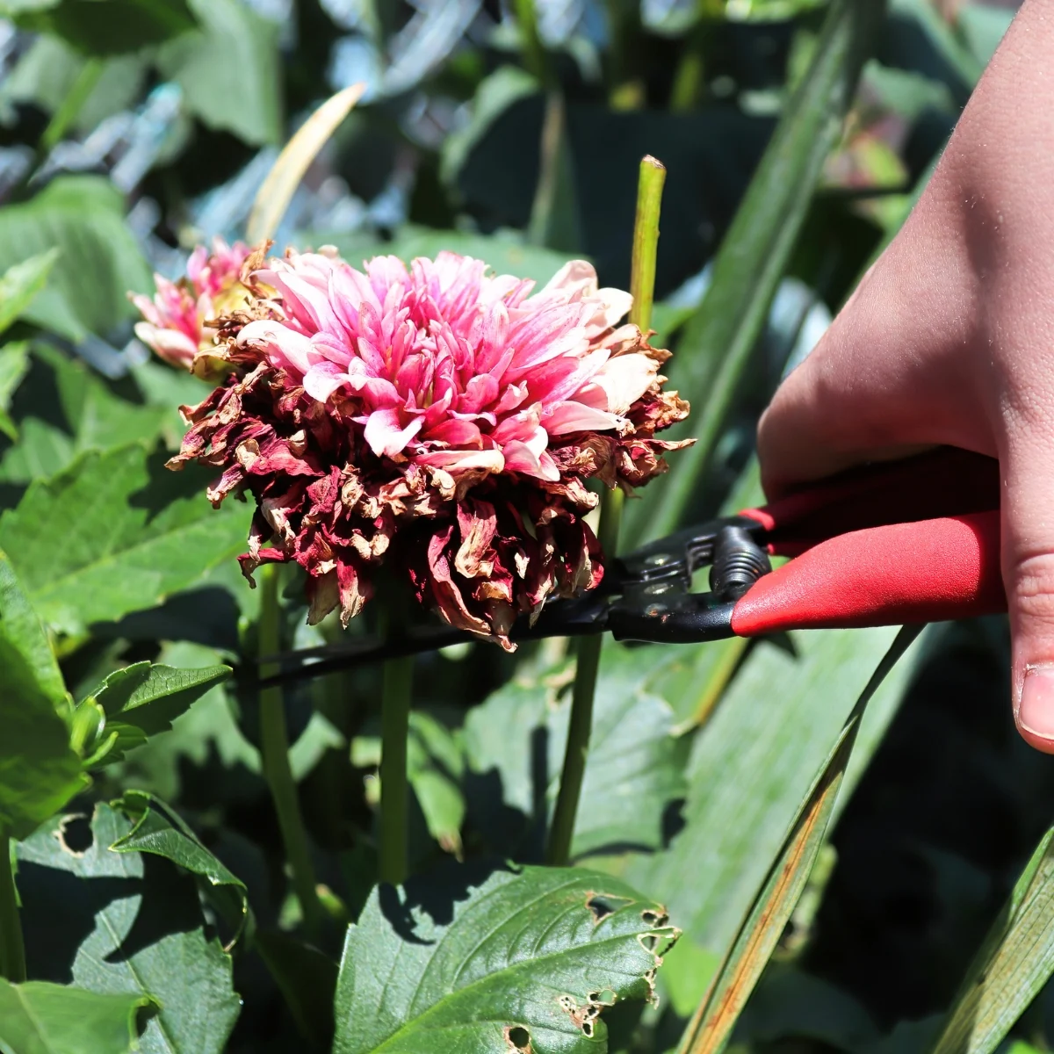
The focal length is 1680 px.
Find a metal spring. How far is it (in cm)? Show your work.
Location: (736, 564)
Opposite edges: (728, 602), (743, 529)
Apparent size = sqrt((743 - 728)^2 + (602 - 529)^2) = 75 px
Real size: about 1.5 cm
Depth = focal length * real size / apparent size = 1680 * 1.5 / 75 = 33.6 cm
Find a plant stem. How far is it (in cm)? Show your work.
Location: (604, 536)
Opposite edges: (562, 862), (657, 162)
Apparent size = sqrt((657 - 562)^2 + (862 - 162)^2) = 706 px
Real size: about 14.5 cm
Depth = focal length * real size / apparent size = 1680 * 14.5 / 706 = 34.5 cm
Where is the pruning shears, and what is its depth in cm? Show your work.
Location: (824, 573)
Opposite edges: (270, 679), (998, 521)
Apparent size = sqrt((998 - 270)^2 + (679 - 521)^2) = 745 px
Real size: about 14.7 cm
Depth = focal length * real size / apparent size = 1680 * 14.7 / 745 = 33.1 cm
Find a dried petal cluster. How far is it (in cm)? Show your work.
Location: (431, 427)
Opposite edges: (186, 410), (684, 443)
Apparent size = sqrt((684 - 186)^2 + (443 - 410)^2) = 499 px
Real size: about 9.0 cm
Depth = focal length * real size / apparent size = 1680 * 9.0 / 499 = 30.3 cm
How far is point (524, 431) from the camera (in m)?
0.297
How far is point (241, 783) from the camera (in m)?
0.444
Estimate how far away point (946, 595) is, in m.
0.307
